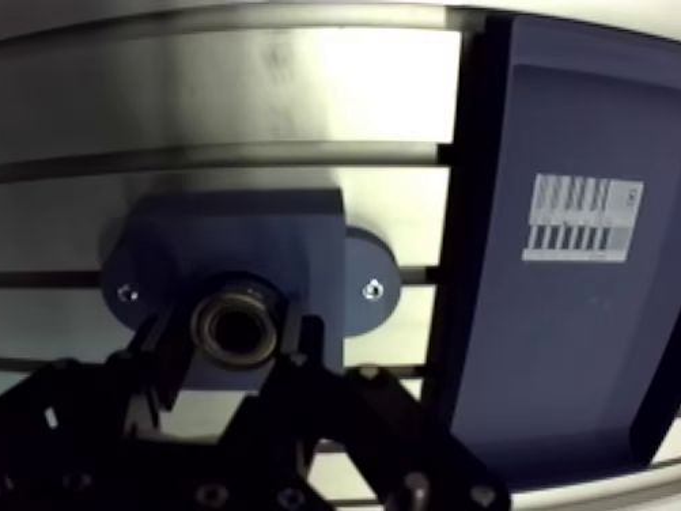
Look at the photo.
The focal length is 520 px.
- Ranking the surface at x=639, y=462 and the surface at x=277, y=199 by distance from the camera, which comes out farther? Answer in a sentence.
- The surface at x=639, y=462 is deeper.
- What's the camera's distance to the surface at x=339, y=67? Round it. Tell me briefly.
- Somewhere near 17 cm.
- I'd like the distance from the camera to the surface at x=636, y=288. Round it. Tell me briefly.
- Roughly 21 cm.
- How far away from the viewer does the surface at x=254, y=132 sit? Round it. Answer in a sentence.
- I'd say 18 cm.
- depth check: the surface at x=56, y=36 vs the surface at x=52, y=264, which is farther
Answer in a sentence.
- The surface at x=52, y=264 is farther.
